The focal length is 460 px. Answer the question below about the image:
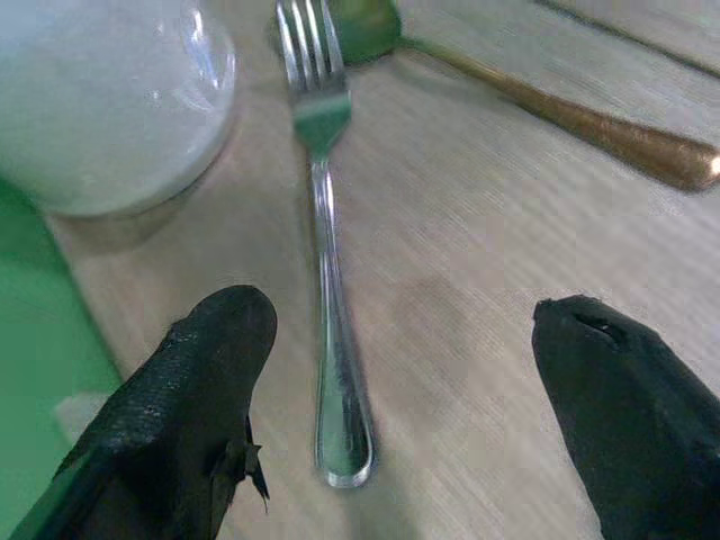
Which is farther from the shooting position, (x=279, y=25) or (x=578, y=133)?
(x=279, y=25)

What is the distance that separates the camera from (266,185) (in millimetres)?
195

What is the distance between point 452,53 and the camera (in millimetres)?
193

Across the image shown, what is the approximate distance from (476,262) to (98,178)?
0.14m

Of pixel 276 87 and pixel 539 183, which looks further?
pixel 276 87

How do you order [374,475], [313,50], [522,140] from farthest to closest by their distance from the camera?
[313,50] → [522,140] → [374,475]

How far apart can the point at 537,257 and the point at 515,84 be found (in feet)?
0.24

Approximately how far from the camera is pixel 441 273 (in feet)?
0.55

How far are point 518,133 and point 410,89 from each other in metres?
0.05

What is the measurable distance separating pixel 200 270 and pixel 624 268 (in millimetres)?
160

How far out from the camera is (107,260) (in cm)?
20.0

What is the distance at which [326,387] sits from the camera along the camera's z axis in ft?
0.54

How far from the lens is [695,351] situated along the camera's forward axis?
143 millimetres

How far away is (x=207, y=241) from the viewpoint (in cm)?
19.3

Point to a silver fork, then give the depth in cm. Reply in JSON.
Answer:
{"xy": [326, 339], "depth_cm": 17.0}

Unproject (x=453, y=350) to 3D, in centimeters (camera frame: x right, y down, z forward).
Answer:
(3.1, 2.8, 16.0)

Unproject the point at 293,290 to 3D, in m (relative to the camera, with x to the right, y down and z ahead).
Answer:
(-0.027, 0.008, 0.178)

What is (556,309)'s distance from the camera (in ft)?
0.31
